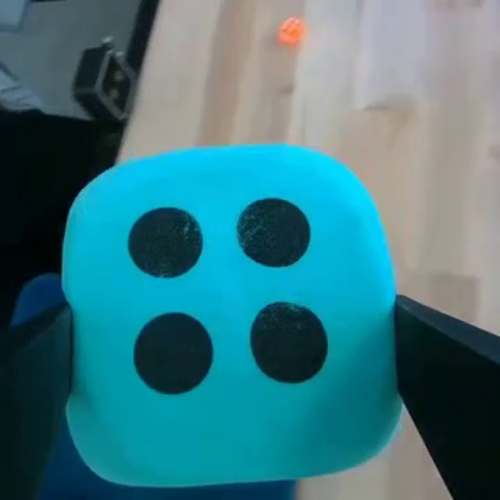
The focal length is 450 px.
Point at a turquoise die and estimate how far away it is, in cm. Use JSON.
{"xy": [228, 313], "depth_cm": 10.0}
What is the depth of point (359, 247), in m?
0.102
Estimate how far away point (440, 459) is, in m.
0.086
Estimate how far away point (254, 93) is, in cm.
37.3
